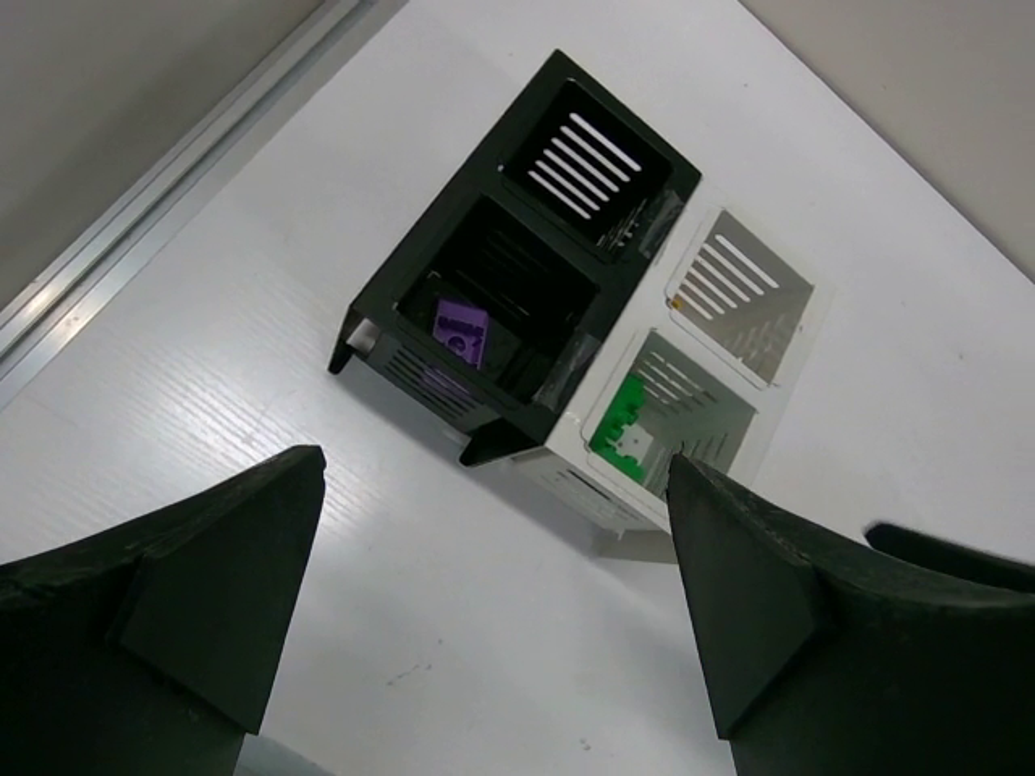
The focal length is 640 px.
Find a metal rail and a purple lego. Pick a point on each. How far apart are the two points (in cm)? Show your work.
Metal rail: at (162, 178), depth: about 39.1 cm
Purple lego: at (461, 335), depth: about 38.6 cm
Gap across the image: about 21.1 cm
Depth gap = 39.1 - 38.6 = 0.5 cm
Straight-line distance = sqrt(gap across the image^2 + depth gap^2) = sqrt(21.1^2 + 0.5^2) = 21.1 cm
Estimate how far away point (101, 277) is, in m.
0.36
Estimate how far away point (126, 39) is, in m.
0.32
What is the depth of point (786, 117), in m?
0.58
